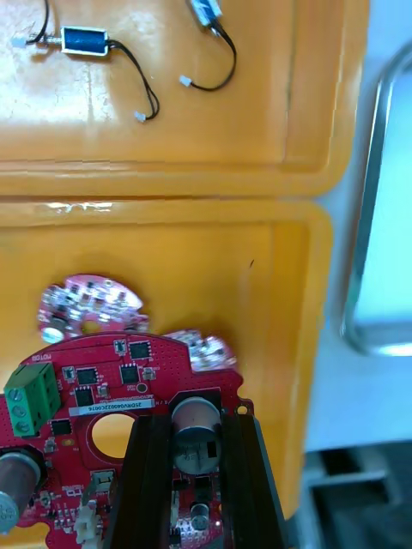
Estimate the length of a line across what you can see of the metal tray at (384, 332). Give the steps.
Real size ~ 22.4 cm
Edges: (376, 96), (376, 353)
Size in the image = 353 - 96 = 257 px
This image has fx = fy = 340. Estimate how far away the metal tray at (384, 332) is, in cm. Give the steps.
Depth = focal length * real size / size in the image = 340 * 22.4 / 257 = 29.6 cm
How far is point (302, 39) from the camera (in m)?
0.245
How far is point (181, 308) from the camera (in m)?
0.308
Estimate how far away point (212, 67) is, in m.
0.251
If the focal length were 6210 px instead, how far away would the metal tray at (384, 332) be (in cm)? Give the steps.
Depth = focal length * real size / size in the image = 6210 * 22.4 / 257 = 541.3 cm
